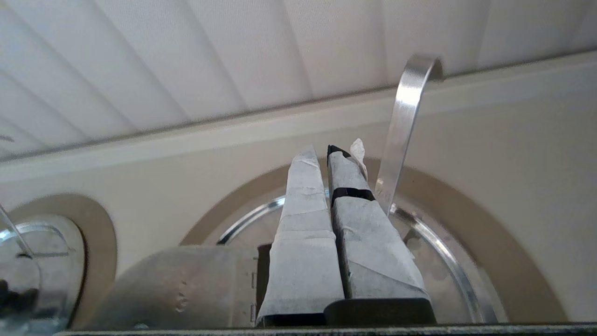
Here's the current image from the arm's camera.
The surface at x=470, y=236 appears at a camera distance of 22.8 centimetres.
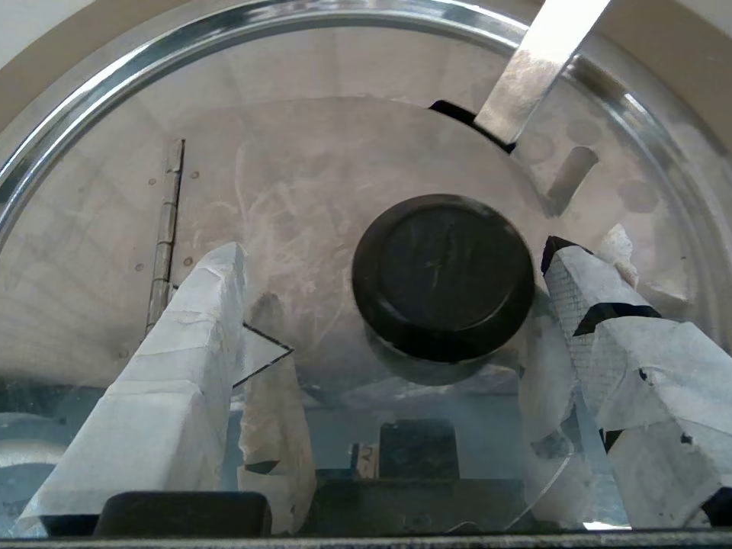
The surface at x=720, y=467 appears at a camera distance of 6.6 centimetres.
